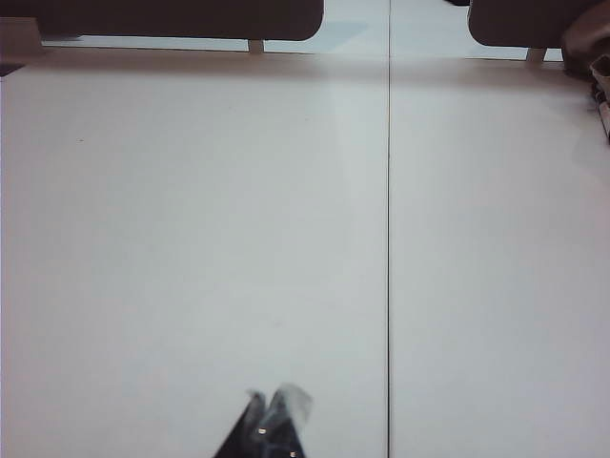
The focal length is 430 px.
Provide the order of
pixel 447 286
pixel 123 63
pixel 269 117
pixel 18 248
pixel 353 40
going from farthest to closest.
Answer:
1. pixel 353 40
2. pixel 123 63
3. pixel 269 117
4. pixel 18 248
5. pixel 447 286

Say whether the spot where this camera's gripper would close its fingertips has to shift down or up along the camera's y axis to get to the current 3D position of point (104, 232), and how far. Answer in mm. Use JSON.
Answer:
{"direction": "up", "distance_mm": 34}

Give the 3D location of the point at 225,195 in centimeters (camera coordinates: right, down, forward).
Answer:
(-7.2, -2.7, 36.4)

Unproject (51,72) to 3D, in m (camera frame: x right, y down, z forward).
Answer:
(-0.360, -0.215, 0.606)

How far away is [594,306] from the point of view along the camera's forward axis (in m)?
0.27

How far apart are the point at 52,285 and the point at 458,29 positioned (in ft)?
2.48

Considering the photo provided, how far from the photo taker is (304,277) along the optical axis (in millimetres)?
288

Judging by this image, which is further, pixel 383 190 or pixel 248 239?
pixel 383 190

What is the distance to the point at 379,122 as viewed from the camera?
1.546ft

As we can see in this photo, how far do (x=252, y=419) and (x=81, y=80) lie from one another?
0.62m

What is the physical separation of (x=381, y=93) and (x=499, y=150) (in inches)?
6.87

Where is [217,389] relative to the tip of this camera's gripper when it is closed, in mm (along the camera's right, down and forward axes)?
(-39, 46, 128)

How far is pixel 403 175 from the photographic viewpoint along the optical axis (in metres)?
0.39

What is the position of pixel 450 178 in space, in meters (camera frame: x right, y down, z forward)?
(0.123, -0.043, 0.380)

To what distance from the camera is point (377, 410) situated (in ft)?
0.70

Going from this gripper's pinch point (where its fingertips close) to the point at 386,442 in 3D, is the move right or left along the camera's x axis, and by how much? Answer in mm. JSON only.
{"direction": "right", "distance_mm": 44}

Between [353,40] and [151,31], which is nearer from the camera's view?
[151,31]

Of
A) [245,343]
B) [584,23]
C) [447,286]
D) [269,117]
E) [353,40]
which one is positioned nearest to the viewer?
[245,343]

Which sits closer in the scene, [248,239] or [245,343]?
[245,343]

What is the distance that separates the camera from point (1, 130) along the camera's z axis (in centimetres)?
46.6

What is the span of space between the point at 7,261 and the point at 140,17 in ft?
1.58

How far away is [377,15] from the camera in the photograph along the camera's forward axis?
85.2 centimetres

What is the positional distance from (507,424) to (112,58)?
0.69 meters

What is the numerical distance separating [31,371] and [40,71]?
1.763ft

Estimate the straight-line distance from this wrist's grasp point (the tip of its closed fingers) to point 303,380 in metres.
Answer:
0.14

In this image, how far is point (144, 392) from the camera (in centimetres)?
22.3

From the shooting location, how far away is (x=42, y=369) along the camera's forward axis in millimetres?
233
